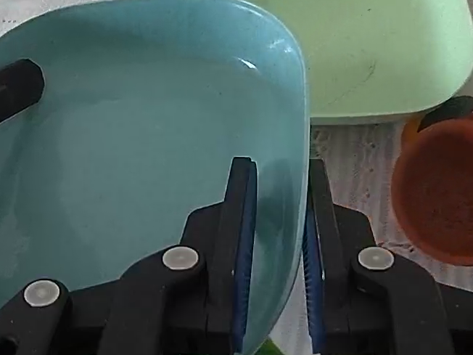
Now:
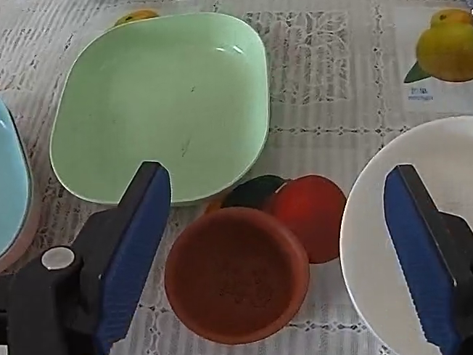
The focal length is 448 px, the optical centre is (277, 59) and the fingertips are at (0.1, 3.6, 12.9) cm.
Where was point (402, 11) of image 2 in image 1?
out of view
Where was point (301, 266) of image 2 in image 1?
out of view
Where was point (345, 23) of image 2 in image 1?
out of view
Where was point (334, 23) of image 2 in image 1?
out of view
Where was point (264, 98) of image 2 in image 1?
[464, 19]
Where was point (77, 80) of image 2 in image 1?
out of view
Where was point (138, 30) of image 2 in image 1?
out of view
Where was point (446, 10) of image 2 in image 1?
out of view
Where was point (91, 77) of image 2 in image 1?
out of view
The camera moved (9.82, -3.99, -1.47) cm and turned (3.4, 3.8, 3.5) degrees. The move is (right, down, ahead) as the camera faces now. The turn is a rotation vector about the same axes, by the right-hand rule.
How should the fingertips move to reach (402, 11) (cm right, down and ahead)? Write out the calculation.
In image 1: out of view, so can't triangulate
Depth by eye ≈ 32.6 cm
Right of the camera ≈ 9.4 cm
Down from the camera ≈ -3.6 cm
Offset = (right, down, depth) - fingertips = (9.4, -3.6, 32.6) - (0.1, 3.6, 12.9) = (9.3, -7.2, 19.7) cm
Would the fingertips close on that exact spot? no
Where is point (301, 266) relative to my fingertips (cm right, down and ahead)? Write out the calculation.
In image 1: out of view, so can't triangulate
Depth by eye ≈ 19.9 cm
Right of the camera ≈ 1.1 cm
Down from the camera ≈ 10.0 cm
Offset = (right, down, depth) - fingertips = (1.1, 10.0, 19.9) - (0.1, 3.6, 12.9) = (1.0, 6.4, 7.0) cm
Would the fingertips close on that exact spot? no
